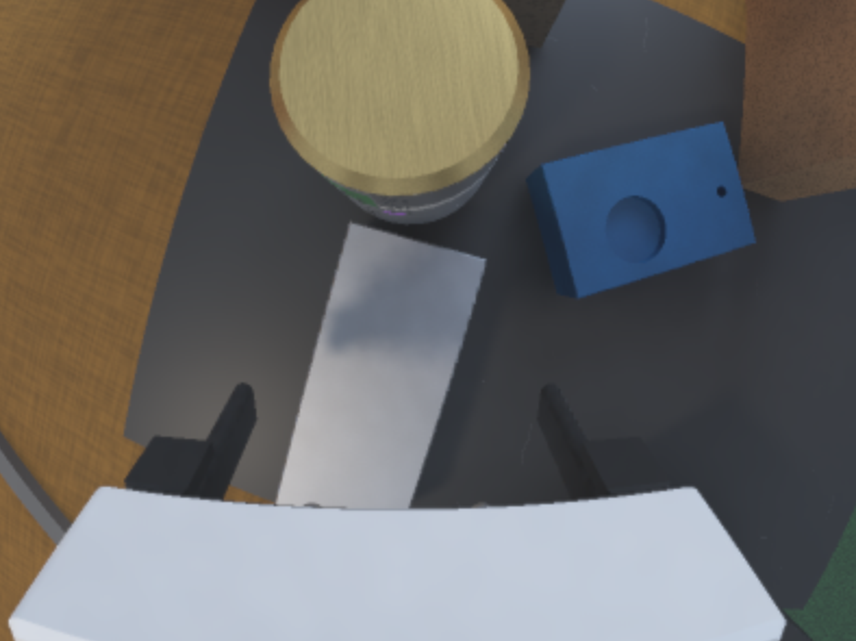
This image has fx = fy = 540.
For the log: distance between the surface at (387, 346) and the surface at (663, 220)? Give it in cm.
13 cm
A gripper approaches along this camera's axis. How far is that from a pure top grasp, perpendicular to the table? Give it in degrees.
6 deg
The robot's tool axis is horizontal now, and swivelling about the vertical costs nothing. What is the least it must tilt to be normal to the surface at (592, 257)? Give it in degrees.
90 deg
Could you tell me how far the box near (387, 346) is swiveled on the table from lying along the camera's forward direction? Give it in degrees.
15 deg
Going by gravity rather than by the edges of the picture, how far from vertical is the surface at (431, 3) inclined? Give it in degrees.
90 deg
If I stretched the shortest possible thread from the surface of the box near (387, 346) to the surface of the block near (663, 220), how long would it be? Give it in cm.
3 cm
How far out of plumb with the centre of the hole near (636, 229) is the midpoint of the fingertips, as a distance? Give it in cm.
11 cm
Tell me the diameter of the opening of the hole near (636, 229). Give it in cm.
3 cm
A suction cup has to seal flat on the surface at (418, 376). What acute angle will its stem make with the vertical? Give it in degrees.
0 deg
